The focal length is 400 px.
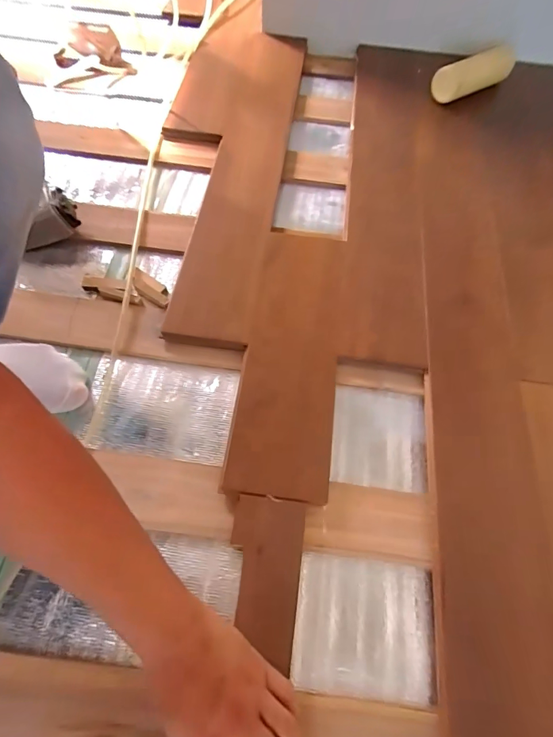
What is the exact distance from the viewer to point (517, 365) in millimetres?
544

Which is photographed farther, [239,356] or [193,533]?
[239,356]

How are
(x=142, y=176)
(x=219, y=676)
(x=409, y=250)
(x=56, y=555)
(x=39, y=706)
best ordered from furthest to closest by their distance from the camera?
1. (x=142, y=176)
2. (x=409, y=250)
3. (x=39, y=706)
4. (x=219, y=676)
5. (x=56, y=555)

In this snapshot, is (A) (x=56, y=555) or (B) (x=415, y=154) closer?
(A) (x=56, y=555)

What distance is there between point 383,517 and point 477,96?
2.939 feet

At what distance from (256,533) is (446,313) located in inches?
15.93

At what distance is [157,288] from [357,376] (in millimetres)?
320

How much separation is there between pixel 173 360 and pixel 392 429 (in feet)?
1.010

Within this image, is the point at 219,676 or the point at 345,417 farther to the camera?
the point at 345,417

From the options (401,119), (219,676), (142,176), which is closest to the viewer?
(219,676)

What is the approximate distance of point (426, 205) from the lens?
66.0cm

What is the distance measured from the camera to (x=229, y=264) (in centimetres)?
64.2

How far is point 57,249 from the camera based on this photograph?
0.632 meters

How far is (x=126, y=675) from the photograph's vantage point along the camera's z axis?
1.267 ft

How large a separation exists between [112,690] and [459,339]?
574 millimetres

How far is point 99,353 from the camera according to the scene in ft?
1.815

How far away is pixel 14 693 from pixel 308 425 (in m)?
0.390

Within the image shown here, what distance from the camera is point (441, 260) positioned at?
0.615 metres

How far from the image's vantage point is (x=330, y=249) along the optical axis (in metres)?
0.632

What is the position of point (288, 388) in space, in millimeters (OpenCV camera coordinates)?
(15, 26, 517)

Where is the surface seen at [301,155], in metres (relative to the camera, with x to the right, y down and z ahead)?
(0.048, -0.407, 0.762)

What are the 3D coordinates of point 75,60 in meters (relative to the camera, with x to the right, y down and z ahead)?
(-0.417, -0.640, 0.828)

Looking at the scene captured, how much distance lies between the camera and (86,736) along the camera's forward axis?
364 millimetres
